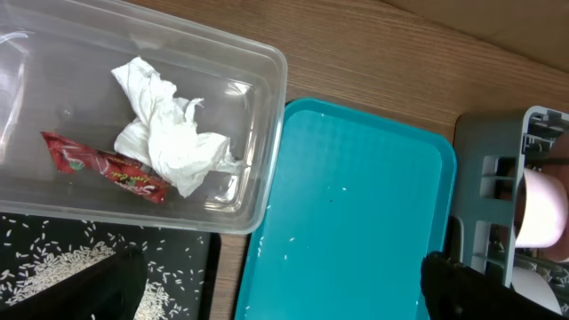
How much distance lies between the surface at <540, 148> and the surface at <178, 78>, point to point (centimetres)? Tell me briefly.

Looks like 55.8 centimetres.

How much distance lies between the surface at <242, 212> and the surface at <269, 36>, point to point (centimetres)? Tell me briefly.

Looks like 23.7 centimetres.

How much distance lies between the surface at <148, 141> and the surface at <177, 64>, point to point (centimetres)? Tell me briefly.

Looks like 11.2 centimetres.

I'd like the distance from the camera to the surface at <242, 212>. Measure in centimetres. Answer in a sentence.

The depth is 37.1 centimetres.

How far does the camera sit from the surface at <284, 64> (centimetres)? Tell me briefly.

Maybe 28.5 centimetres.

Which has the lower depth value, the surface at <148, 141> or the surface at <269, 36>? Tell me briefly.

Closer: the surface at <148, 141>

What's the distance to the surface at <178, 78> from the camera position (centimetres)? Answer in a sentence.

The surface at <178, 78> sits about 35.2 centimetres away.

